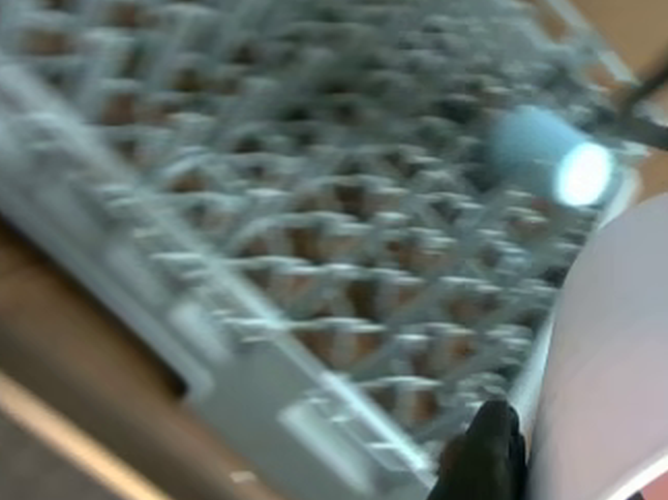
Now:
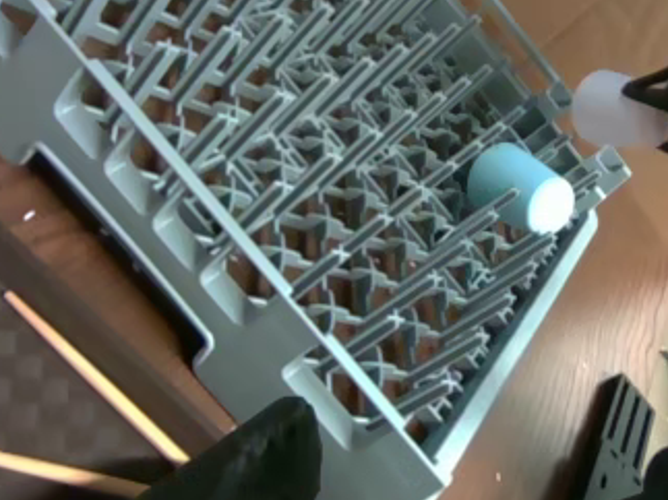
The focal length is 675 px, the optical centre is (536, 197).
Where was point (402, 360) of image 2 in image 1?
[431, 368]
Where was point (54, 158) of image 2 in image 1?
out of view
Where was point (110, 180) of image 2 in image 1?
[56, 207]
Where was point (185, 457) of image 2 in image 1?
out of view
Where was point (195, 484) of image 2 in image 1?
on the gripper
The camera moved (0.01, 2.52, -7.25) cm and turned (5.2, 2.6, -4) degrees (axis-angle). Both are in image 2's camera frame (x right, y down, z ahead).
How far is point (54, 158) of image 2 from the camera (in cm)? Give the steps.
Same point in image 1: out of view, so can't triangulate
Depth ≈ 36.8 cm
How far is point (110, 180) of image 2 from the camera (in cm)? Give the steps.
Same point in image 1: (56, 207)
Lens distortion: too large to triangulate
Depth ≈ 36.3 cm
